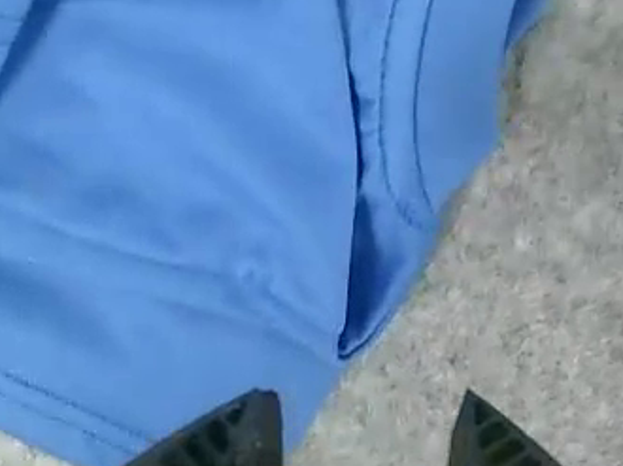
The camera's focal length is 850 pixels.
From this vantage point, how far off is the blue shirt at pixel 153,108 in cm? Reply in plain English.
That's 20.4 centimeters.
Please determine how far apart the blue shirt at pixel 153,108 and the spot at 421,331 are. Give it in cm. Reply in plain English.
Around 9.5 centimeters, point to point.
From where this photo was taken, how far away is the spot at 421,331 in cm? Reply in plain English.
Roughly 23.7 centimeters.
